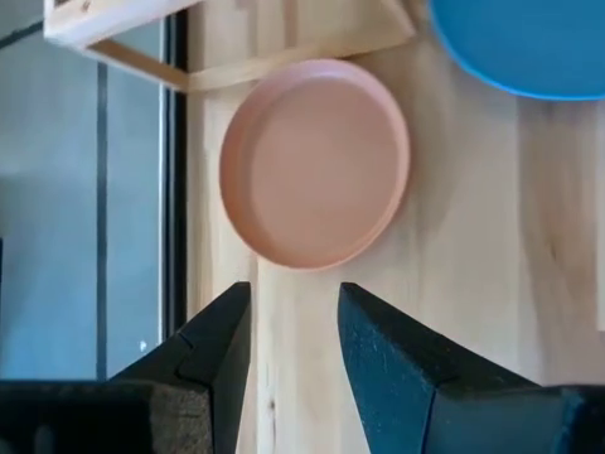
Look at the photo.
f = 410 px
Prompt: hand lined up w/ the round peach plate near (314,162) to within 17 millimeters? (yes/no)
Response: no

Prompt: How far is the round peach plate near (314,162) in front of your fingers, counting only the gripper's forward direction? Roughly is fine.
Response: 0.28 meters along the approach axis.

